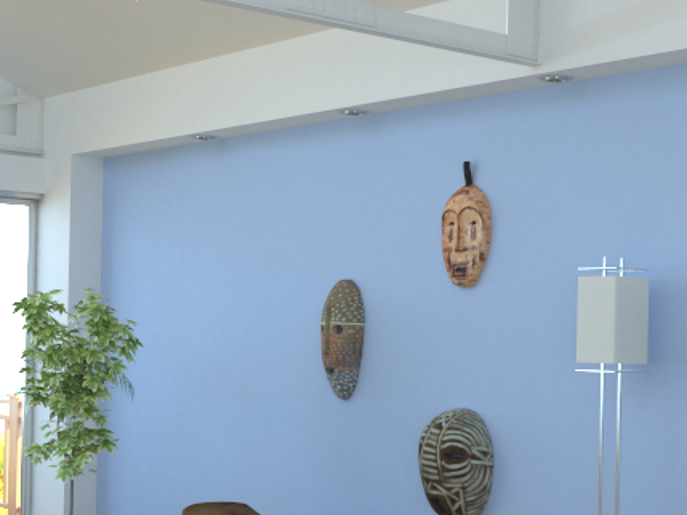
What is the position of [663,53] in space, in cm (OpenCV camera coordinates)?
(108, -69, 478)

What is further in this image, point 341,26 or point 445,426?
point 445,426

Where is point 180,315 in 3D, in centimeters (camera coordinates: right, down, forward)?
(-85, 31, 745)

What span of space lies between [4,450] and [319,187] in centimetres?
284

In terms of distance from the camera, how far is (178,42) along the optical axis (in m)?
6.90

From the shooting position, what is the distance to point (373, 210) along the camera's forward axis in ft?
20.5

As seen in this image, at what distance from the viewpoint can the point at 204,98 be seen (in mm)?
6992

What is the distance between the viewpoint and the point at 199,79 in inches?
277

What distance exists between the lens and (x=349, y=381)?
20.5ft

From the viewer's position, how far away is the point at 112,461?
7.93 m

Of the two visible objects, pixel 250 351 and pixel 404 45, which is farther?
pixel 250 351

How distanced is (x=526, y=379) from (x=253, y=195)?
2.05 meters

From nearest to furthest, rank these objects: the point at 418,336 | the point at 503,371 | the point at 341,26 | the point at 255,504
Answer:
the point at 341,26 < the point at 503,371 < the point at 418,336 < the point at 255,504

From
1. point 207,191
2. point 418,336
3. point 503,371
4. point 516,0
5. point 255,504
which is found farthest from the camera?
point 207,191

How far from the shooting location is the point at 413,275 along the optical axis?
237 inches

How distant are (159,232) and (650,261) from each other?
337cm

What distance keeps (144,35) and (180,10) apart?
0.47 m

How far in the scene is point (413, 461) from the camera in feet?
19.5

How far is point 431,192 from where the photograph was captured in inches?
234

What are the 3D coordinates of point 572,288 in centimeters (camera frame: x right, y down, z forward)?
(86, 12, 529)

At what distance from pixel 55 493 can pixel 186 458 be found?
1.10m

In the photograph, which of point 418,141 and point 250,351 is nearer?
point 418,141

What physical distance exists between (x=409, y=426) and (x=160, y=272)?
2158mm
